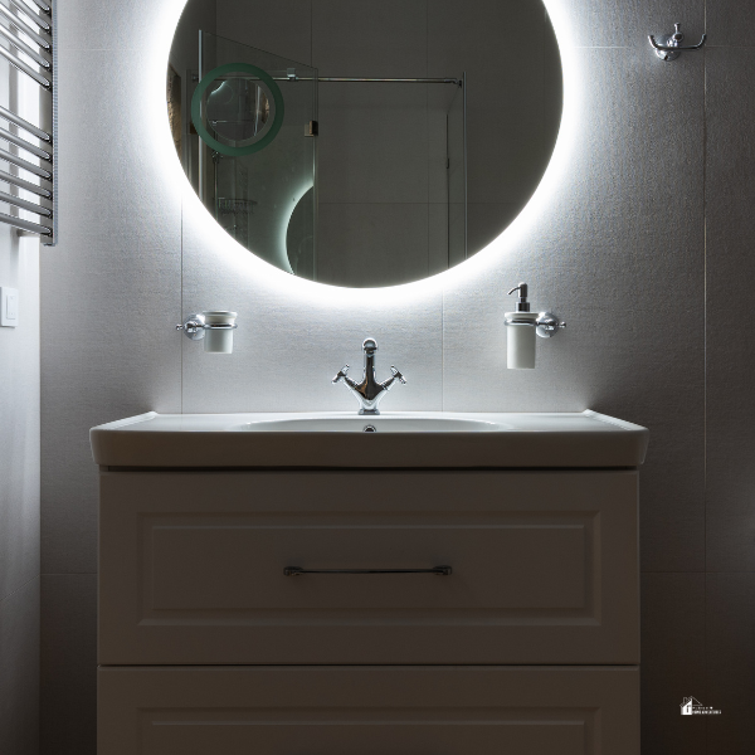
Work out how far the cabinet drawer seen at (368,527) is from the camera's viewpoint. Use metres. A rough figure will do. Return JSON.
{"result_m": 1.7}

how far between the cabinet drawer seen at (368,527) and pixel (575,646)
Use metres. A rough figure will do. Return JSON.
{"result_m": 0.4}

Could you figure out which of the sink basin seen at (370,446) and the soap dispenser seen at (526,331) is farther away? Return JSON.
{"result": "soap dispenser"}

